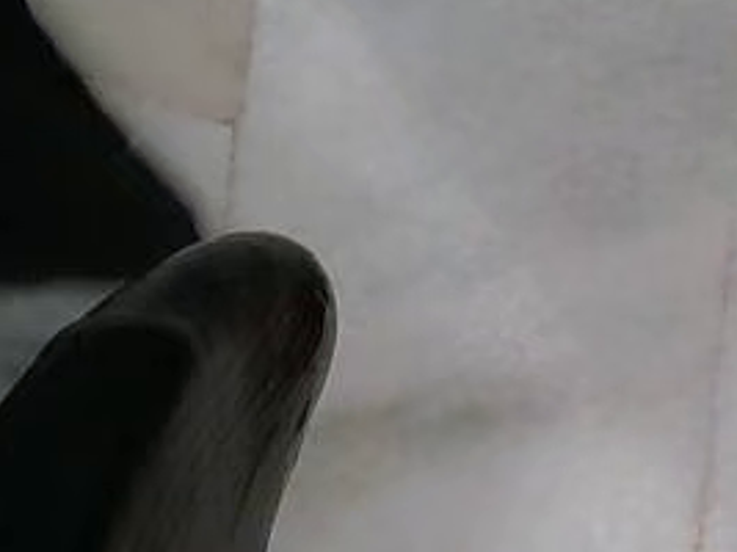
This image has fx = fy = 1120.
Q1. Need depth of the point at x=603, y=420 from the camera. (Unit: millimeters)
A1. 687

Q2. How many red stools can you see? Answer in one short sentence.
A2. There are no red stools in view.

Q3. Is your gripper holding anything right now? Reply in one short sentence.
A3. No object can be seen held in the gripper.

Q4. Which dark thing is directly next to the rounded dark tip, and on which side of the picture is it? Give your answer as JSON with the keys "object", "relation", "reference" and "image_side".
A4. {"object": "black shape", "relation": "next to", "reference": "rounded dark tip", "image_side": "left"}

Q5. What's the camera depth reading for the point at x=183, y=9 in millimeters?
A5. 748

